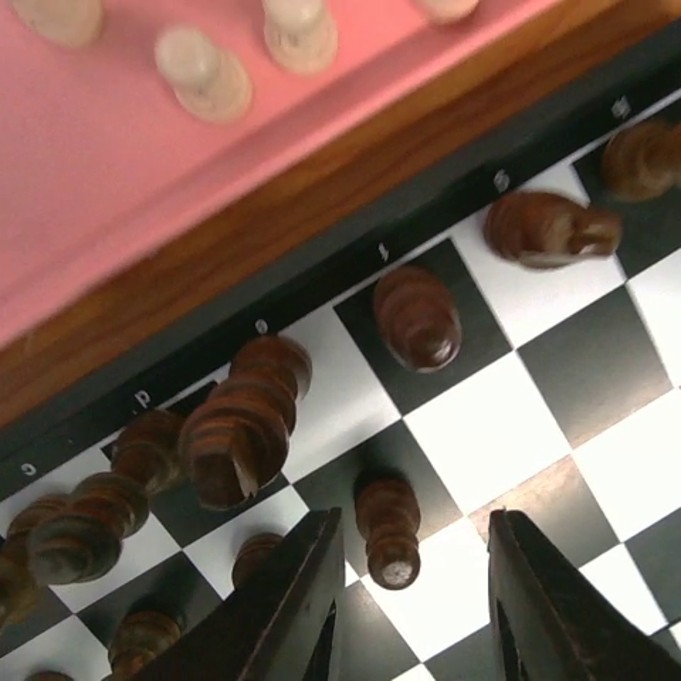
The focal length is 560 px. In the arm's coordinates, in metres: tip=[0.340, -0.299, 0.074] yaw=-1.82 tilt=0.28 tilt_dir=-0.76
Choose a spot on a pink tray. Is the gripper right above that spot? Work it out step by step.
Pink tray: pixel (90, 169)
Where the gripper would land: (395, 453)
Offset right in the image ≈ -0.069 m
Offset up in the image ≈ 0.068 m
Image right, in the arm's axes = (cos(yaw), sin(yaw)) = (cos(-1.82), sin(-1.82)) = (-0.247, -0.969)
Image up, in the arm's axes = (-sin(yaw), cos(yaw)) = (0.969, -0.247)
Move = offset right * image right + offset up * image up = -0.069 * (-0.247, -0.969) + 0.068 * (0.969, -0.247) = (0.083, 0.050) m
Goal = tip + move = (0.340, -0.299) + (0.083, 0.050) = (0.423, -0.249) m
Distance to move = sqrt(0.083^2 + 0.050^2) = 0.097 m
Lined up (within 0.02 m)? 0.097 >= 0.02, so no
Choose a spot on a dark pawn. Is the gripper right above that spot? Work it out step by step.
Dark pawn: pixel (386, 502)
Where the gripper would land: (395, 453)
Offset right in the image ≈ -0.003 m
Offset up in the image ≈ -0.008 m
Image right, in the arm's axes = (cos(yaw), sin(yaw)) = (cos(-1.82), sin(-1.82)) = (-0.247, -0.969)
Image up, in the arm's axes = (-sin(yaw), cos(yaw)) = (0.969, -0.247)
Move = offset right * image right + offset up * image up = -0.003 * (-0.247, -0.969) + (-0.008) * (0.969, -0.247) = (-0.007, 0.005) m
Goal = tip + move = (0.340, -0.299) + (-0.007, 0.005) = (0.333, -0.294) m
Distance to move = sqrt((-0.007)^2 + 0.005^2) = 0.009 m
Lined up (within 0.02 m)? 0.009 < 0.02, so yes
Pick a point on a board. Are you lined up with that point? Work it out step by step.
Board: pixel (654, 397)
Where the gripper would land: (395, 453)
Offset right in the image ≈ 0.066 m
Offset up in the image ≈ 0.012 m
Image right, in the arm's axes = (cos(yaw), sin(yaw)) = (cos(-1.82), sin(-1.82)) = (-0.247, -0.969)
Image up, in the arm's axes = (-sin(yaw), cos(yaw)) = (0.969, -0.247)
Move = offset right * image right + offset up * image up = 0.066 * (-0.247, -0.969) + 0.012 * (0.969, -0.247) = (-0.005, -0.067) m
Goal = tip + move = (0.340, -0.299) + (-0.005, -0.067) = (0.335, -0.366) m
Distance to move = sqrt((-0.005)^2 + (-0.067)^2) = 0.067 m
Lined up (within 0.02 m)? 0.067 >= 0.02, so no
